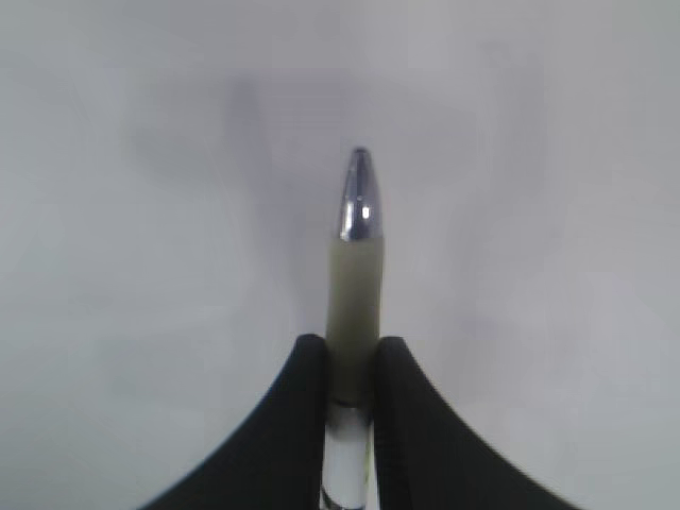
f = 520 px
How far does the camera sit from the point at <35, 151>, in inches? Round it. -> around 5 in
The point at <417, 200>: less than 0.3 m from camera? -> yes
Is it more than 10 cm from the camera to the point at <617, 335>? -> yes
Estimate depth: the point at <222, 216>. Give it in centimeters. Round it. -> around 14 cm
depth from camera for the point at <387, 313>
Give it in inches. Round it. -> around 6 in
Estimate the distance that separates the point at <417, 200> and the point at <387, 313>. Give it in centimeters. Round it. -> around 4 cm
